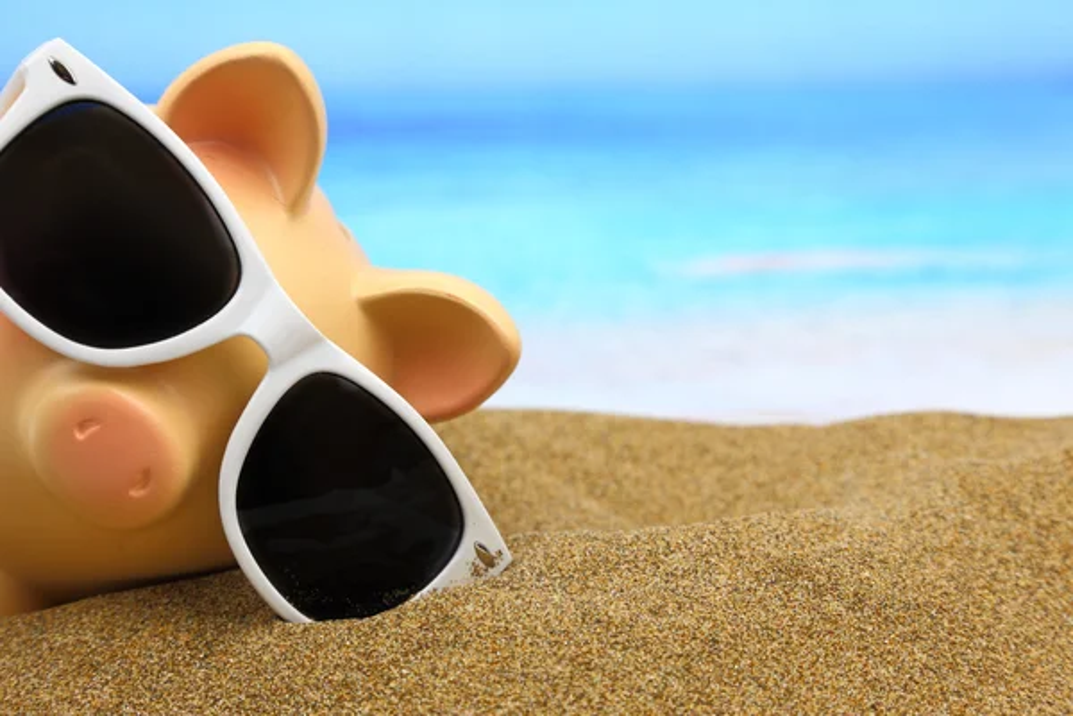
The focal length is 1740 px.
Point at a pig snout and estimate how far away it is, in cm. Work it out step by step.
Pixel: (111, 453)
Endpoints: (29, 419), (188, 482)
Size in the image = sqrt((188 - 29)^2 + (482 - 419)^2) = 171 px
Real size: about 3.6 cm
Distance = focal length * real size / size in the image = 1740 * 3.6 / 171 = 36.6 cm
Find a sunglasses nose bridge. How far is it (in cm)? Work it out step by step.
Pixel: (279, 326)
Endpoints: (256, 299), (303, 353)
Size in the image = sqrt((303 - 256)^2 + (353 - 299)^2) = 72 px
Real size: about 1.5 cm
Distance = focal length * real size / size in the image = 1740 * 1.5 / 72 = 36.2 cm
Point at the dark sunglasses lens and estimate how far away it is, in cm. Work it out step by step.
Pixel: (344, 503)
Endpoints: (290, 389), (394, 605)
Size in the image = sqrt((394 - 290)^2 + (605 - 389)^2) = 240 px
Real size: about 5.3 cm
Distance = focal length * real size / size in the image = 1740 * 5.3 / 240 = 38.4 cm
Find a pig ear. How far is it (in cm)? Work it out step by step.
Pixel: (254, 111)
Endpoints: (188, 68), (322, 156)
Size in the image = sqrt((322 - 188)^2 + (156 - 68)^2) = 160 px
Real size: about 3.6 cm
Distance = focal length * real size / size in the image = 1740 * 3.6 / 160 = 39.1 cm
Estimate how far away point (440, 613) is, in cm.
36.9
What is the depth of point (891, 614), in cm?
37.8
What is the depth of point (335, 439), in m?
0.384
